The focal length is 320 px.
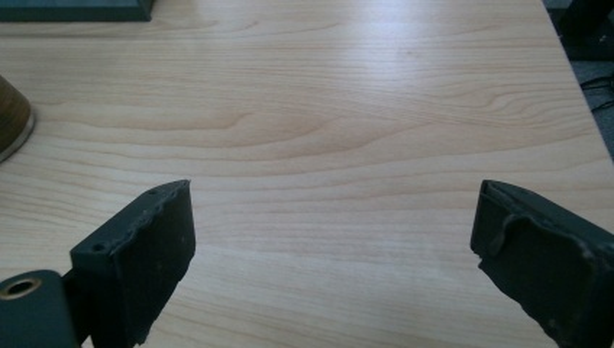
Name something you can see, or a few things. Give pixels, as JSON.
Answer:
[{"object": "cup", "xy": [13, 115]}, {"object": "basket", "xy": [71, 7]}]

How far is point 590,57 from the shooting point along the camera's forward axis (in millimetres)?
1129

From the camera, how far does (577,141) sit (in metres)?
0.168

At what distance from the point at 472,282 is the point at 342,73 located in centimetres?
14.5

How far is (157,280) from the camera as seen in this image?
0.070 meters

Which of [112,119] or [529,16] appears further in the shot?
[529,16]

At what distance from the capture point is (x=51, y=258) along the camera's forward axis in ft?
0.514

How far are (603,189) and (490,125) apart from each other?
0.194 feet

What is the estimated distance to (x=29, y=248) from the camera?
0.526 feet

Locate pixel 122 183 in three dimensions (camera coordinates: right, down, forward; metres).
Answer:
(-0.104, 0.006, 0.177)

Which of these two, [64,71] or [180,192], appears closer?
[180,192]

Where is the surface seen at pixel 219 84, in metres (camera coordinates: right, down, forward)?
(-0.059, -0.060, 0.214)

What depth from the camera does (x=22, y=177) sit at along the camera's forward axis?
0.607 feet

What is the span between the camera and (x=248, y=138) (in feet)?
0.614

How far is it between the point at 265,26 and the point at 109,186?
0.527 ft

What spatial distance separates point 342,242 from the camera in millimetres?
149

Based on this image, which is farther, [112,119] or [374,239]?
[112,119]

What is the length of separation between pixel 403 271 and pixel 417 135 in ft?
0.257
